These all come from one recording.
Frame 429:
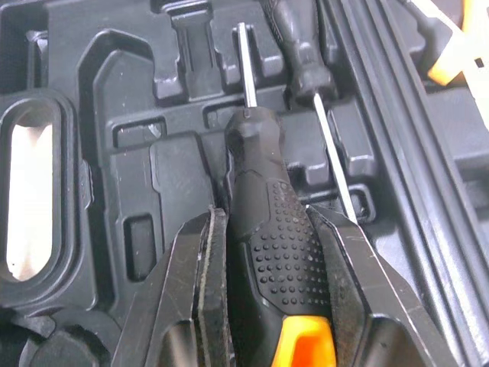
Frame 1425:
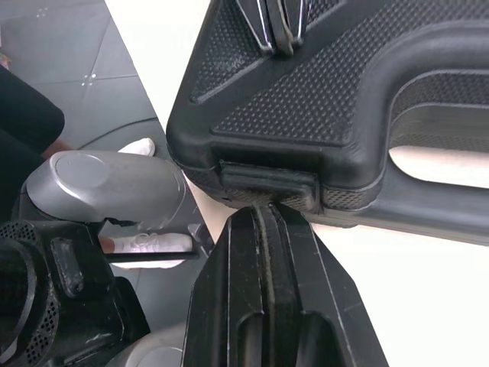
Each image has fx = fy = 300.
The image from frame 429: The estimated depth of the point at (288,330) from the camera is 6.6cm.
